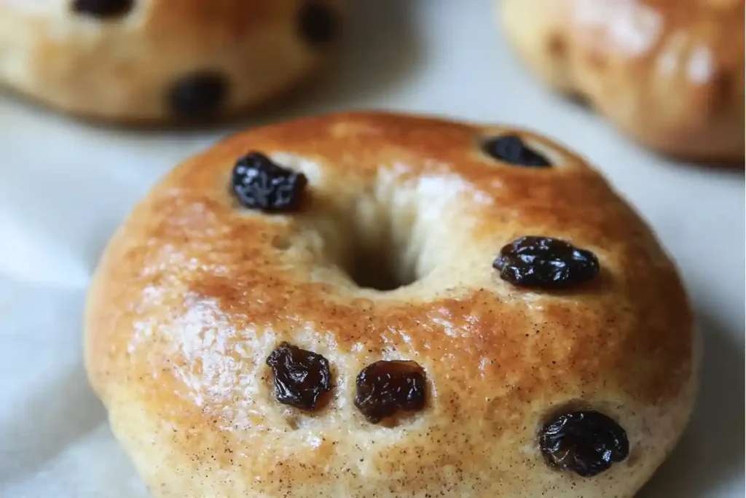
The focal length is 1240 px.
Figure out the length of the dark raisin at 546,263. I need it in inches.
Around 0.6 inches.
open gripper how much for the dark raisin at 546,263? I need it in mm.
Around 8 millimeters.
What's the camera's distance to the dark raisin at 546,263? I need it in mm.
Around 189 millimeters.
